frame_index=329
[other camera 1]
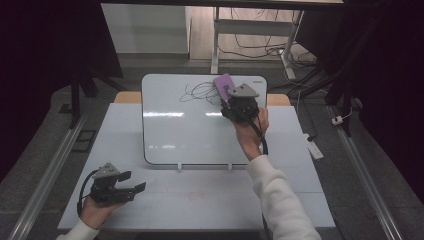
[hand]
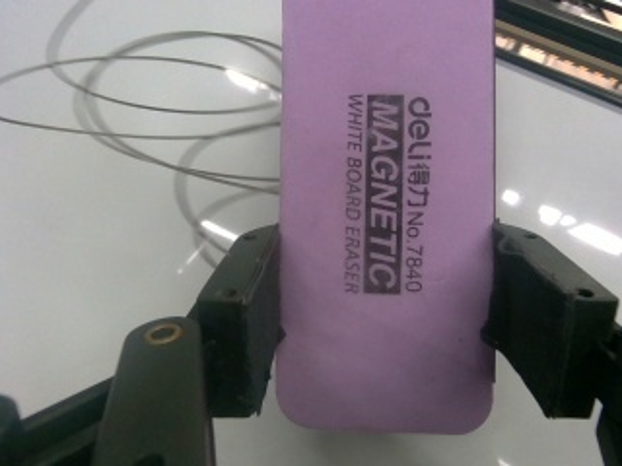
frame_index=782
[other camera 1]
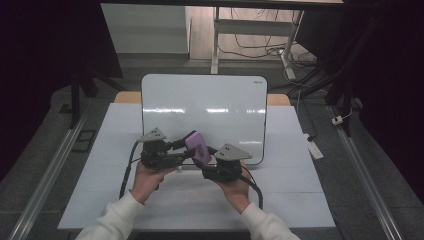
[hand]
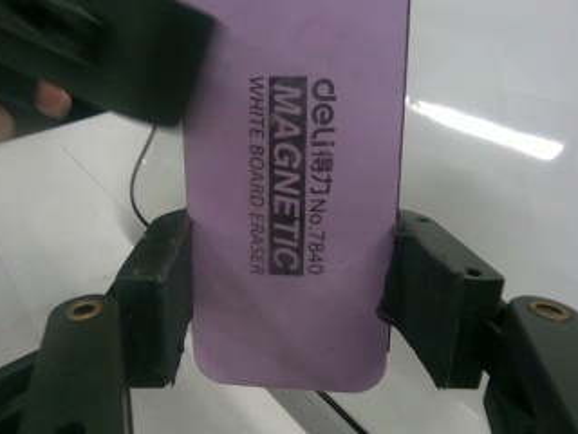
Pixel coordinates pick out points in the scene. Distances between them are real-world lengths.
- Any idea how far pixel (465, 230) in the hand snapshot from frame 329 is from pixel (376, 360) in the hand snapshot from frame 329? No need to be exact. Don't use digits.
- thirty-seven millimetres
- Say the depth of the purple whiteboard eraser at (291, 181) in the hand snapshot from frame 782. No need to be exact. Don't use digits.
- ninety-two millimetres
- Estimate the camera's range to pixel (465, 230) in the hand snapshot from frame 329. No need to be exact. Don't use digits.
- ninety millimetres
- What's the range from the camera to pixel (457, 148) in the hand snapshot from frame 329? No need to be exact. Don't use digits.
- eighty-eight millimetres
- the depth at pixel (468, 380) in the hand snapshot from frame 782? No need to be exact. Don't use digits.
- seventy-six millimetres
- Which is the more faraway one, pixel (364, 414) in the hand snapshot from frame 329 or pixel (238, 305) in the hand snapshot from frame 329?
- pixel (364, 414) in the hand snapshot from frame 329
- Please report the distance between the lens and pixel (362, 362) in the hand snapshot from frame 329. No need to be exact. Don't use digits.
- ninety-nine millimetres
